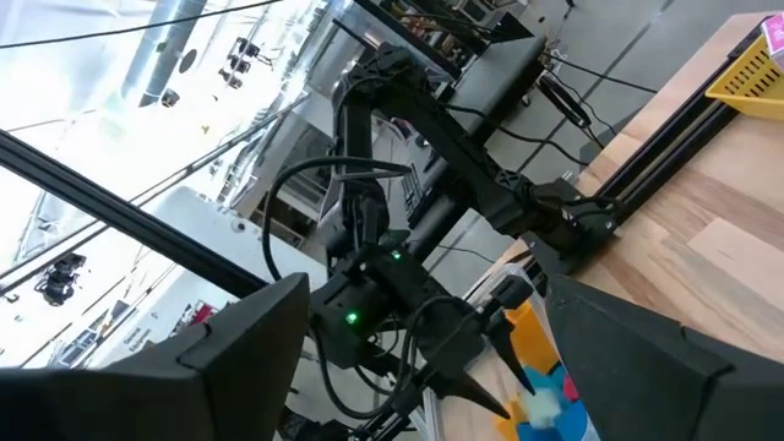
<question>How far do the fingertips need to slide left or right to match up with the yellow block at (534, 350)?</question>
<answer>right: 162mm</answer>
<question>Forward gap along the tool axis between gripper tips and the yellow block at (534, 350)?</question>
<answer>300mm</answer>
